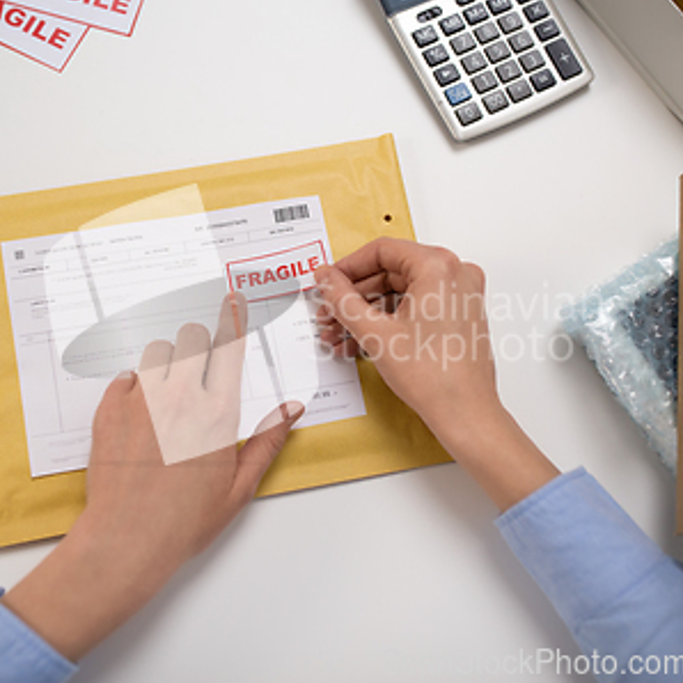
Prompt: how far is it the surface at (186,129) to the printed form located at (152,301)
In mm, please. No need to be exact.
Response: 109 mm

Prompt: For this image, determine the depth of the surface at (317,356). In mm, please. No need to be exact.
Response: 465 mm

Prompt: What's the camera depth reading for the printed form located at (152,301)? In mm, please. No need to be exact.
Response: 467 mm

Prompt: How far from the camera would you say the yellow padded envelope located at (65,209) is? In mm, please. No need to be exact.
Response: 479 mm

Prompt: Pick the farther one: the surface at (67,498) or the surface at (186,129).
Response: the surface at (186,129)

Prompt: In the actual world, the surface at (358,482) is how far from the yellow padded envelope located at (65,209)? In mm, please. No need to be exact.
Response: 220 mm

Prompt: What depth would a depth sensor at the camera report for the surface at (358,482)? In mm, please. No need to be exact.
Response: 452 mm

